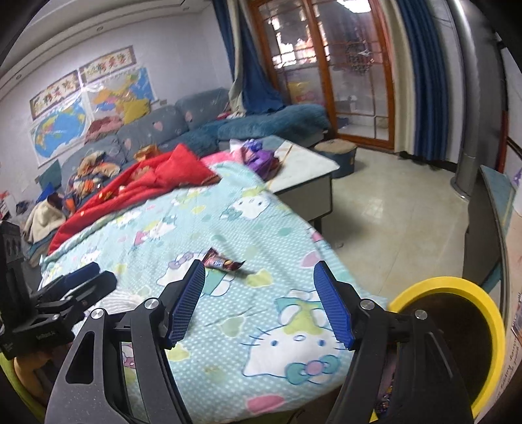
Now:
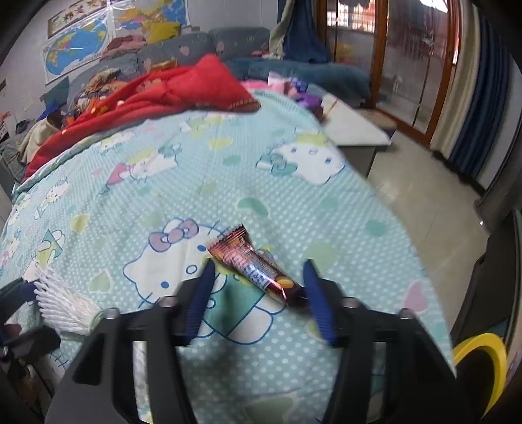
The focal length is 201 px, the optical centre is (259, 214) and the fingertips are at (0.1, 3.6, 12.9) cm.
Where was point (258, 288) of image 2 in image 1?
[223, 272]
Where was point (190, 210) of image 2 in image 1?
[187, 248]
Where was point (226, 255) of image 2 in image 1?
[206, 260]
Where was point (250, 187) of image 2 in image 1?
[216, 229]
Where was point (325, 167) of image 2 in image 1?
[258, 208]
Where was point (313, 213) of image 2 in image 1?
[248, 233]
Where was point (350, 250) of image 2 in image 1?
[268, 246]
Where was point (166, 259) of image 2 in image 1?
[179, 271]
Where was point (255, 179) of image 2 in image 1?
[219, 225]
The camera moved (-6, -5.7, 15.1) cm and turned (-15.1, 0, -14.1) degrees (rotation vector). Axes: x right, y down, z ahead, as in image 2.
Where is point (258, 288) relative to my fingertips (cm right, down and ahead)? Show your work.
Same point in image 1: (223, 272)
Lens distortion: small
Corrected for the turn = (223, 272) rotated by (15.1, 0, 14.1) degrees = (218, 208)
Parallax in y = 208 - 288 = -80 px
Pixels from centre = 208 - 214 = -6 px
Depth = (focal length * move down - pixels from centre * move ahead) / parallax = (201 * (-5.7) - (-6) * 15.1) / (-80) = (-1145.7 - (-90.6)) / (-80) = -1055.1 / (-80) = 13.2 cm
Right of the camera ~ -0.1 cm
Down from the camera ~ 5.1 cm
From the fingertips = (right, down, depth) - fingertips = (-0.1, 5.1, 13.2) - (0.1, 3.6, 12.9) = (-0.2, 1.5, 0.3) cm
Between the fingers? maybe
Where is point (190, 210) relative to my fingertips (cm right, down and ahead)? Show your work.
Same point in image 1: (187, 248)
Lens distortion: small
Corrected for the turn = (187, 248) rotated by (15.1, 0, 14.1) degrees = (187, 177)
Parallax in y = 177 - 210 = -33 px
Pixels from centre = 177 - 214 = -37 px
Depth = (focal length * move down - pixels from centre * move ahead) / parallax = (201 * (-5.7) - (-37) * 15.1) / (-33) = (-1145.7 - (-558.7)) / (-33) = -587 / (-33) = 17.8 cm
Right of the camera ~ -6.4 cm
Down from the camera ~ -0.3 cm
From the fingertips = (right, down, depth) - fingertips = (-6.4, -0.3, 17.8) - (0.1, 3.6, 12.9) = (-6.5, -3.9, 4.9) cm
Between the fingers? no
